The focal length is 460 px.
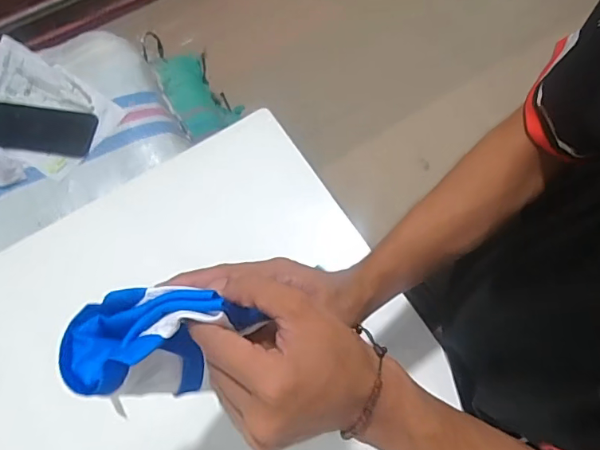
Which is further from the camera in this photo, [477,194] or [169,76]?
[169,76]

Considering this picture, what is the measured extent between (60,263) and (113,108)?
291 mm

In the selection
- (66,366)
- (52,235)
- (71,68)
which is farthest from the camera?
(71,68)

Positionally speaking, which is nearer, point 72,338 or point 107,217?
point 72,338

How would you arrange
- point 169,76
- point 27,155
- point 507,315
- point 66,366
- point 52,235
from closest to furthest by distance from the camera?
1. point 66,366
2. point 507,315
3. point 52,235
4. point 27,155
5. point 169,76

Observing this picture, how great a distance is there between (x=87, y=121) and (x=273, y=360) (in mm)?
688

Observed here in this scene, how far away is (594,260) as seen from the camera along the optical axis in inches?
10.69

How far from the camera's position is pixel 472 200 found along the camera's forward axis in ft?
1.298

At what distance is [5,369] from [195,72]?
88.6cm

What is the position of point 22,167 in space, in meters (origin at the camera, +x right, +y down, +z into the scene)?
(-0.439, -0.097, 0.796)

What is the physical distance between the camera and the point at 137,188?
684 millimetres

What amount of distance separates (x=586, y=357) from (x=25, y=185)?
821mm

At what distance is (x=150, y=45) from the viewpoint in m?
1.067

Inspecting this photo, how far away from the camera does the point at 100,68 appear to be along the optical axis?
953 mm

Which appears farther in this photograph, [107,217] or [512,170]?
[107,217]

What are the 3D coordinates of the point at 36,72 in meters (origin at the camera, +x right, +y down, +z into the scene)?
(-0.444, -0.264, 0.826)

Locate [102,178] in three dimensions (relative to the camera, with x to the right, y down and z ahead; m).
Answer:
(-0.329, -0.083, 0.824)

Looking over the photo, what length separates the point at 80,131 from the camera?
81.5cm

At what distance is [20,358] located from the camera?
685 millimetres

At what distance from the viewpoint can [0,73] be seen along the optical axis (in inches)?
33.53

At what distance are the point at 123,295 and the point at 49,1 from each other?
1.915 metres

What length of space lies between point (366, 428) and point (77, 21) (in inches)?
83.68

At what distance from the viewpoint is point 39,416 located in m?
0.688
